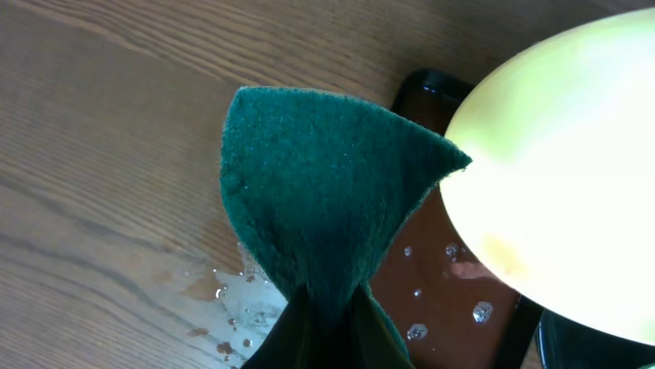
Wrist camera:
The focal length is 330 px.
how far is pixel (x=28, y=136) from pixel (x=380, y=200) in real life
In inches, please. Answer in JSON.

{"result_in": 17.5}

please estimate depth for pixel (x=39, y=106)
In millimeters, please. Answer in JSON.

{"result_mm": 363}

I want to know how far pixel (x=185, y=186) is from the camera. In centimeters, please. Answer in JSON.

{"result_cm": 34.6}

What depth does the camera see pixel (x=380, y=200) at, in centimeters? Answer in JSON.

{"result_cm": 8.6}

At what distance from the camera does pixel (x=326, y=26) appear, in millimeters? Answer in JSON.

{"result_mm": 344}

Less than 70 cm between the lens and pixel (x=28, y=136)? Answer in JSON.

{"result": true}

